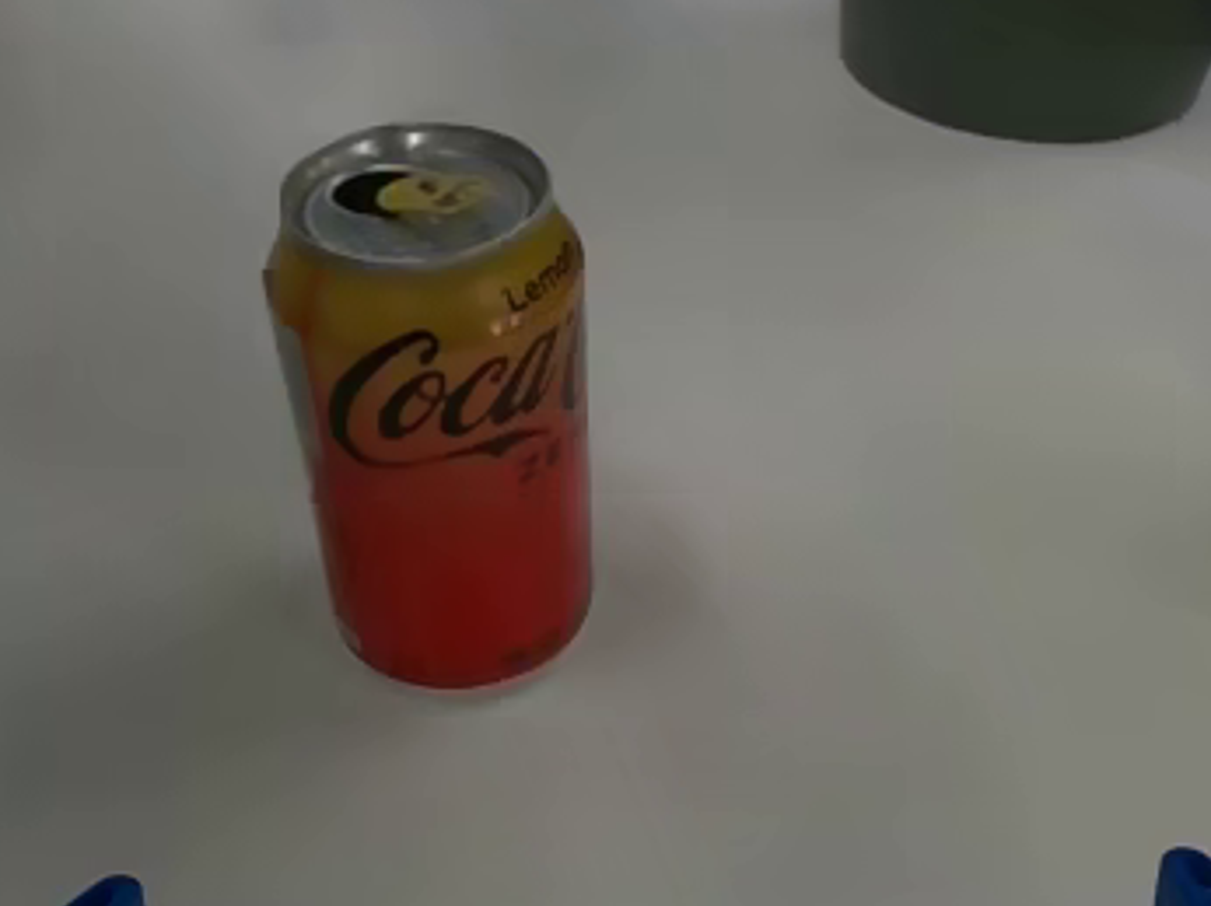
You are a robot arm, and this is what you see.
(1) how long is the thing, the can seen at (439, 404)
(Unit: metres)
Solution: 0.129 m
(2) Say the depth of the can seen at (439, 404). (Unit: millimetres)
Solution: 269 mm
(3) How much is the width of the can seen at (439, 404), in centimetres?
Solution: 6.0 cm
